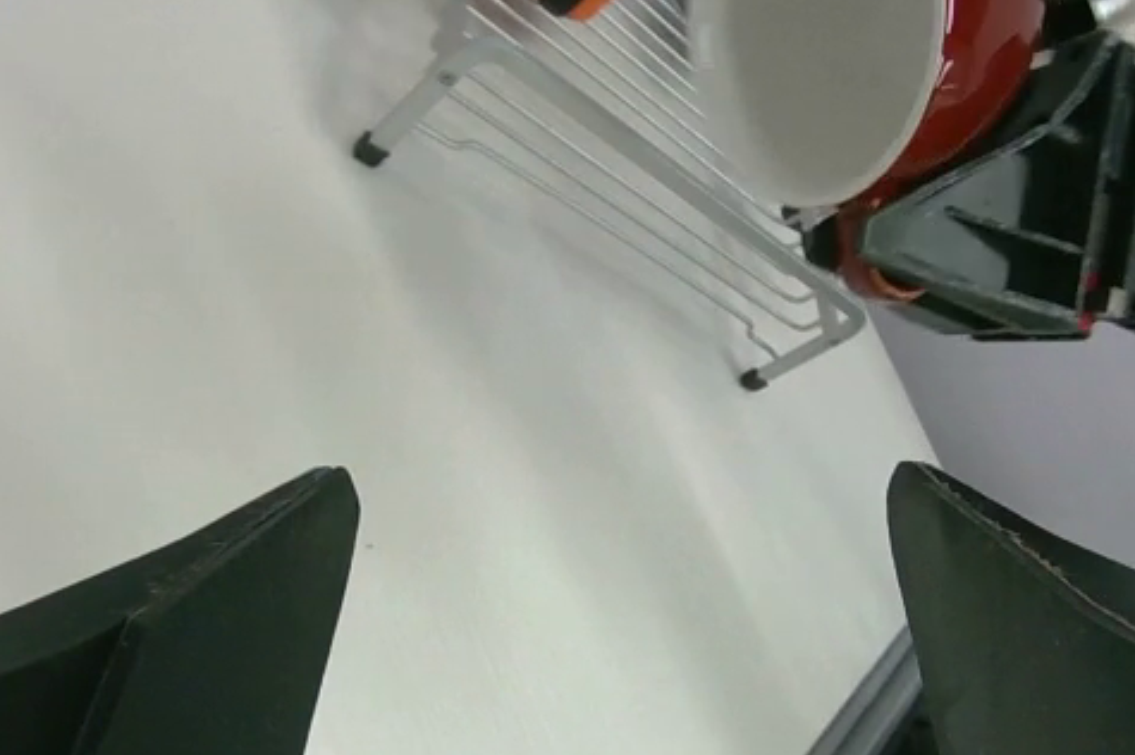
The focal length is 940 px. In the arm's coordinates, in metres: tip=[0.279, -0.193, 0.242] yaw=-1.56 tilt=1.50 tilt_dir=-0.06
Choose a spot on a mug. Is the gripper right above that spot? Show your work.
Mug: at (868, 10)
Spot straight below the gripper: (118, 731)
Error right in the image ≈ 0.069 m
Error up in the image ≈ 0.164 m
Image right, in the arm's axes = (cos(yaw), sin(yaw)) = (cos(-1.56), sin(-1.56)) = (0.011, -1.000)
Image up, in the arm's axes = (-sin(yaw), cos(yaw)) = (1.000, 0.011)
Move = error right × image right + error up × image up = 0.069 × (0.011, -1.000) + 0.164 × (1.000, 0.011) = (0.165, -0.067) m
Target = tip + move = (0.279, -0.193) + (0.165, -0.067) = (0.444, -0.260) m
Length of the move = √(0.165² + (-0.067)²) = 0.178 m
Lined up (within 0.02 m)? 0.178 ≥ 0.02, so no
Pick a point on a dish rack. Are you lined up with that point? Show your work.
Dish rack: at (581, 106)
Spot straight below the gripper: (118, 731)
Error right in the image ≈ 0.092 m
Error up in the image ≈ 0.278 m
Image right, in the arm's axes = (cos(yaw), sin(yaw)) = (cos(-1.56), sin(-1.56)) = (0.011, -1.000)
Image up, in the arm's axes = (-sin(yaw), cos(yaw)) = (1.000, 0.011)
Move = error right × image right + error up × image up = 0.092 × (0.011, -1.000) + 0.278 × (1.000, 0.011) = (0.279, -0.089) m
Target = tip + move = (0.279, -0.193) + (0.279, -0.089) = (0.558, -0.282) m
Length of the move = √(0.279² + (-0.089)²) = 0.293 m
Lined up (within 0.02 m)? 0.293 ≥ 0.02, so no
